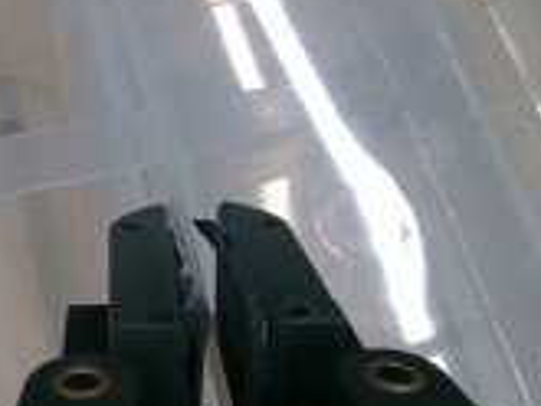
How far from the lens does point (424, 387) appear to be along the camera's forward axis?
0.234 feet

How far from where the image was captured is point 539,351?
1.022 feet

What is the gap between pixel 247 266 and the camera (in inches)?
3.51

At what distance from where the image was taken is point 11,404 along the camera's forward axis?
0.261 m

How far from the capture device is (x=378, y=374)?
0.242 feet

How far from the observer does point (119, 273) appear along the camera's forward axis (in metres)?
0.088

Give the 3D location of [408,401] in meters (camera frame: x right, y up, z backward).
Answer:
(0.012, -0.018, -0.069)

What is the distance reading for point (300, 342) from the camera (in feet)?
0.257

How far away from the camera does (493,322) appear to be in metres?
0.308

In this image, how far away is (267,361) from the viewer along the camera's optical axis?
0.078m
